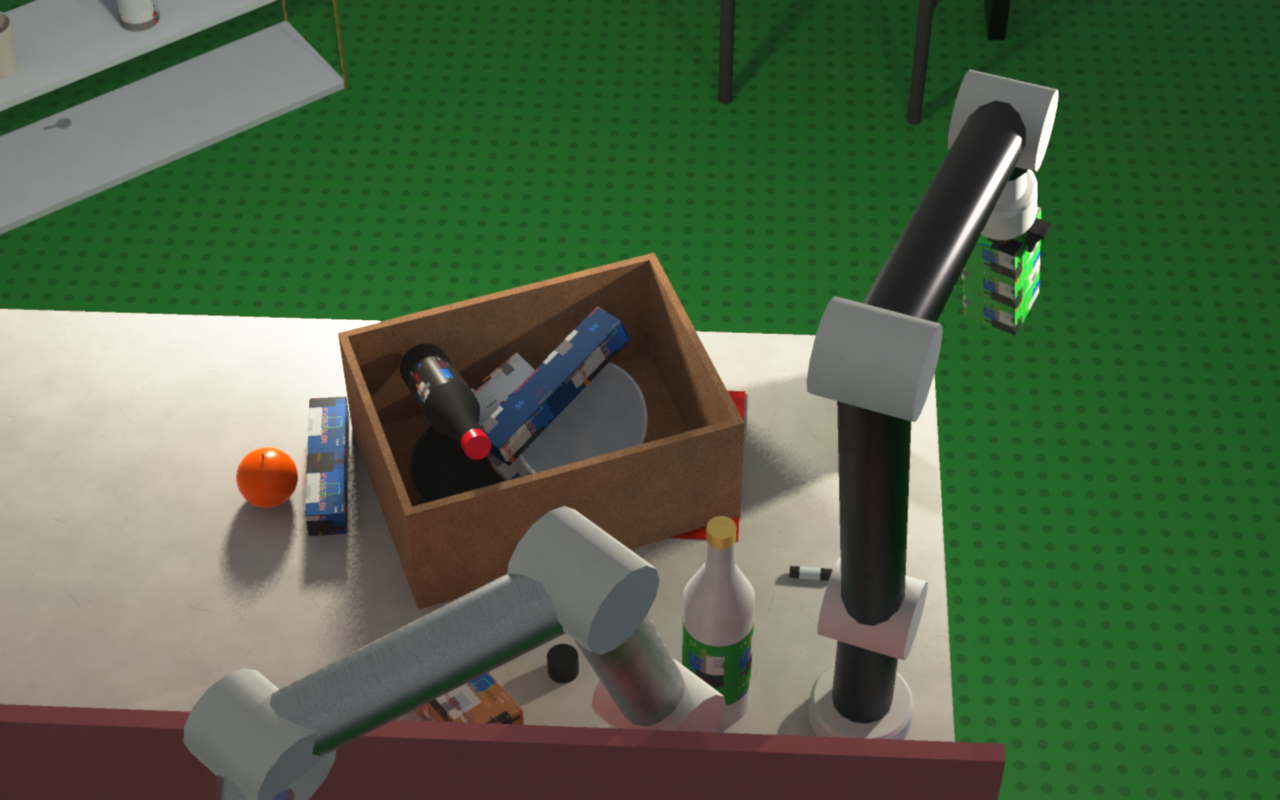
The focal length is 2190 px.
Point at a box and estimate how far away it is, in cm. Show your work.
Location: (554, 385)
Edges: (489, 452), (618, 319)
Size in the image = sqrt((618 - 489)^2 + (452 - 319)^2) = 185 px
Actual size ≈ 21.8 cm
Depth = focal length * actual size / size in the image = 2190 * 21.8 / 185 = 258.1 cm
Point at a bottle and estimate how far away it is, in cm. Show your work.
Location: (444, 397)
Edges: (426, 416), (469, 388)
Size in the image = sqrt((469 - 426)^2 + (416 - 388)^2) = 51 px
Actual size ≈ 6.0 cm
Depth = focal length * actual size / size in the image = 2190 * 6.0 / 51 = 257.6 cm
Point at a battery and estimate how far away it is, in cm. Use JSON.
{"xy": [810, 573], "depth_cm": 255.0}
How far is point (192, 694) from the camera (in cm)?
245.5
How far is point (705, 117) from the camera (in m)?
4.377
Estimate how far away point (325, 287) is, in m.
4.054
